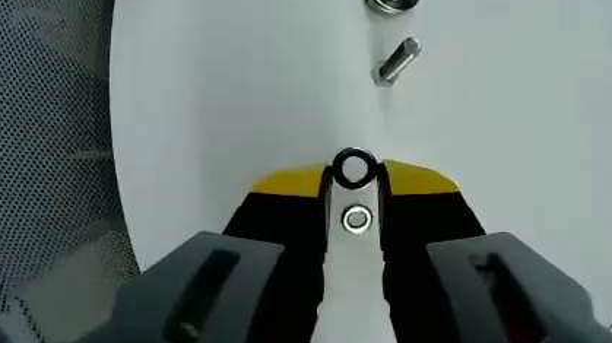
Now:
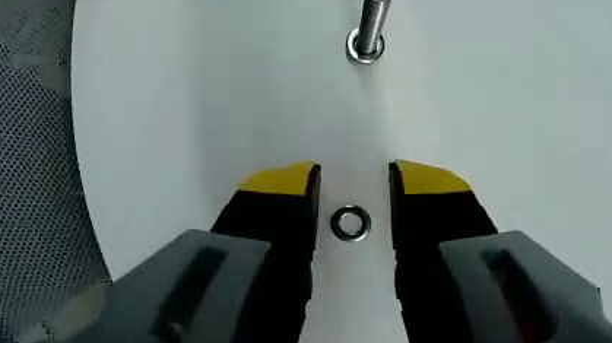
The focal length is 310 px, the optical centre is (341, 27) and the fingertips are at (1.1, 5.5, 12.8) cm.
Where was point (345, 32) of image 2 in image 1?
[372, 63]
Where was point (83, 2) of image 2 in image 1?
out of view
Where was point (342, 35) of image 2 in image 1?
[369, 64]
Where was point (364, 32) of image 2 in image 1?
[390, 67]
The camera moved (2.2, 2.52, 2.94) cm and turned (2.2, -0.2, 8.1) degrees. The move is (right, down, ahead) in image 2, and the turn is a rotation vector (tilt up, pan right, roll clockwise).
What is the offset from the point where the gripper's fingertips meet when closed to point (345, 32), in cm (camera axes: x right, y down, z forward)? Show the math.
In image 1: (372, 63)
Lens distortion: small
Without the rotation = (372, 63) rotated by (-2.2, 0.2, -8.1) degrees = (379, 70)
Disparity in y = 70 - 32 = 38 px
Pixels from centre = 70 - 27 = 43 px
Depth = (focal length · move down - pixels from centre · move ahead) / disparity = (310 · 2.52 - 43 · 2.94) / 38 = (781.2 - 126.42) / 38 = 654.78 / 38 = 17.2 cm
Right of the camera = (x - centre x) · depth / focal length = (345 - 341) · 17.2 / 310 = 0.2 cm
Down from the camera = (y - centre y) · depth / focal length = (32 - 27) · 17.2 / 310 = 0.3 cm
Offset = (right, down, depth) - fingertips = (0.2, 0.3, 17.2) - (1.1, 5.5, 12.8) = (-0.9, -5.2, 4.4) cm
Between the fingers? no
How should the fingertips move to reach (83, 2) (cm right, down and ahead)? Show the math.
In image 1: out of view, so can't triangulate
Depth ≈ 17.5 cm
Right of the camera ≈ -19.7 cm
Down from the camera ≈ -2.0 cm
Offset = (right, down, depth) - fingertips = (-19.7, -2.0, 17.5) - (1.1, 5.5, 12.8) = (-20.8, -7.5, 4.7) cm
Between the fingers? no
